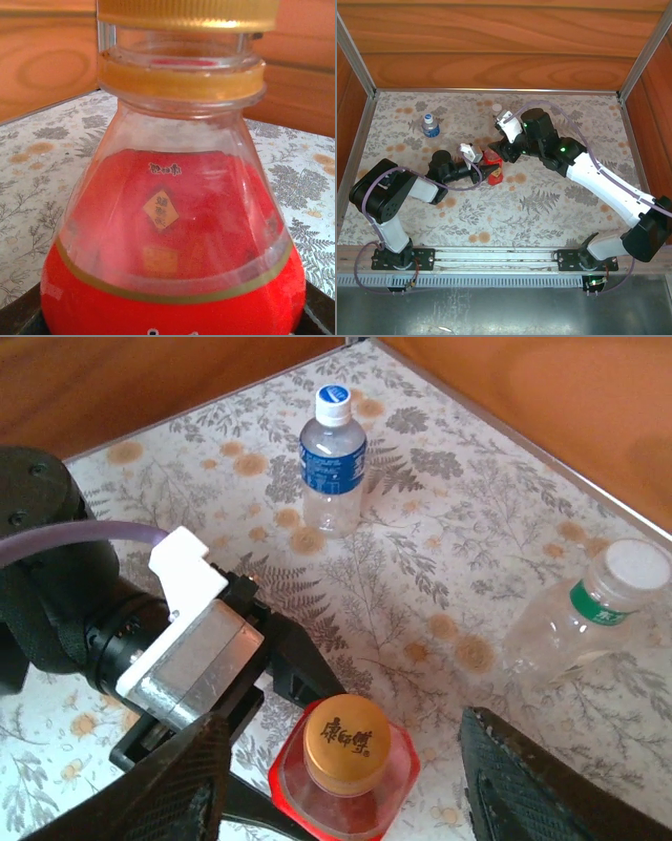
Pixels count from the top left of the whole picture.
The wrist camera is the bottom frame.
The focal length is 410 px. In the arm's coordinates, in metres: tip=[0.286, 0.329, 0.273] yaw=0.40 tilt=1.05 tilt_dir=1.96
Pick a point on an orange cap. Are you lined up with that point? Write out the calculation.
Orange cap: at (347, 741)
Spot straight below the gripper: (345, 764)
Gap right in the picture ~ 0.001 m
Gap up in the picture ~ 0.007 m
Picture right, in the arm's axes = (cos(yaw), sin(yaw)) = (cos(0.40), sin(0.40)) = (0.921, 0.389)
Picture up, in the arm's axes = (-sin(yaw), cos(yaw)) = (-0.389, 0.921)
Move = gap right * picture right + gap up * picture up = 0.001 * (0.921, 0.389) + 0.007 * (-0.389, 0.921) = (-0.002, 0.007) m
Target = tip + move = (0.286, 0.329) + (-0.002, 0.007) = (0.284, 0.336) m
Length of the move = sqrt((-0.002)**2 + 0.007**2) = 0.007 m
Lined up (within 0.02 m)? 0.007 < 0.02, so yes
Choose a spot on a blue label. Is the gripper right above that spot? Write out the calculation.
Blue label: at (333, 463)
Spot straight below the gripper: (345, 764)
Gap right in the picture ~ -0.006 m
Gap up in the picture ~ 0.274 m
Picture right, in the arm's axes = (cos(yaw), sin(yaw)) = (cos(0.40), sin(0.40)) = (0.921, 0.389)
Picture up, in the arm's axes = (-sin(yaw), cos(yaw)) = (-0.389, 0.921)
Move = gap right * picture right + gap up * picture up = -0.006 * (0.921, 0.389) + 0.274 * (-0.389, 0.921) = (-0.112, 0.250) m
Target = tip + move = (0.286, 0.329) + (-0.112, 0.250) = (0.174, 0.579) m
Length of the move = sqrt((-0.112)**2 + 0.250**2) = 0.274 m
Lined up (within 0.02 m)? 0.274 >= 0.02, so no
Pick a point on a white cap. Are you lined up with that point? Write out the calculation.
White cap: at (637, 566)
Spot straight below the gripper: (345, 764)
Gap right in the picture ~ 0.179 m
Gap up in the picture ~ 0.122 m
Picture right, in the arm's axes = (cos(yaw), sin(yaw)) = (cos(0.40), sin(0.40)) = (0.921, 0.389)
Picture up, in the arm's axes = (-sin(yaw), cos(yaw)) = (-0.389, 0.921)
Move = gap right * picture right + gap up * picture up = 0.179 * (0.921, 0.389) + 0.122 * (-0.389, 0.921) = (0.117, 0.182) m
Target = tip + move = (0.286, 0.329) + (0.117, 0.182) = (0.403, 0.511) m
Length of the move = sqrt(0.117**2 + 0.182**2) = 0.216 m
Lined up (within 0.02 m)? 0.216 >= 0.02, so no
